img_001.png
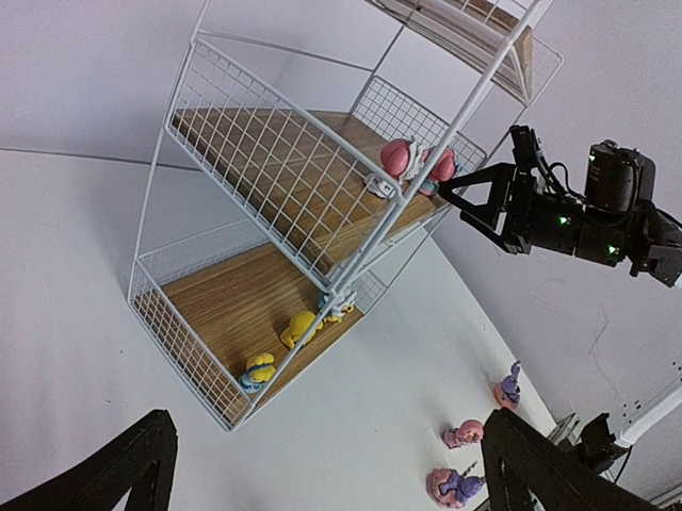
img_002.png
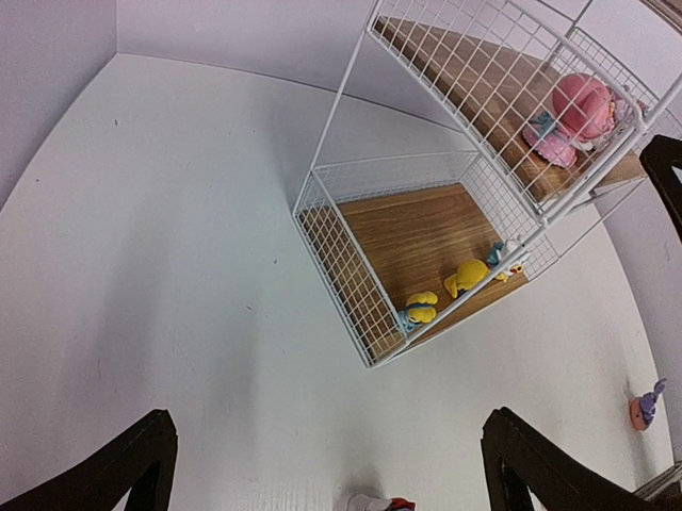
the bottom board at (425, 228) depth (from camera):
46.8 cm
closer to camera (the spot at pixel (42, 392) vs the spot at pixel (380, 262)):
The spot at pixel (42, 392)
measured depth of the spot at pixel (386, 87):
64.0 cm
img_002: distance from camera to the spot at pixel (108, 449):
6.6 cm
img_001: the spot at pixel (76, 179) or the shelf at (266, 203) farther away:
The spot at pixel (76, 179)
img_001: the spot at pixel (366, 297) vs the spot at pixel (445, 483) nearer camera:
The spot at pixel (445, 483)
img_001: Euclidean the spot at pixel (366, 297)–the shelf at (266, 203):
42.8 cm
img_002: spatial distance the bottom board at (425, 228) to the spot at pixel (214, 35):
48.5 cm
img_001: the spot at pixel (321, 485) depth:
34.5 cm
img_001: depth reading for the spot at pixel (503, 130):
83.6 cm
